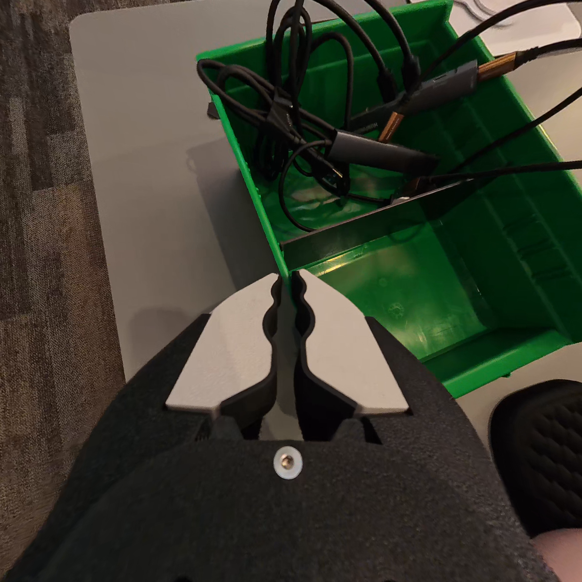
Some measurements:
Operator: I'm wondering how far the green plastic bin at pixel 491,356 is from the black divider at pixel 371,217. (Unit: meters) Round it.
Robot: 0.14 m
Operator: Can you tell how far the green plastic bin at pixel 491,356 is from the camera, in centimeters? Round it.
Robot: 19 cm
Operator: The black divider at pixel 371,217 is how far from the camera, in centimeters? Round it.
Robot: 19 cm
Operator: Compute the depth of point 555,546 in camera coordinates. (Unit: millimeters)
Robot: 193 mm
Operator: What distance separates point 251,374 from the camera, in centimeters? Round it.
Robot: 7 cm
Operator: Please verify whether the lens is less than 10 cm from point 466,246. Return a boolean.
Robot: False
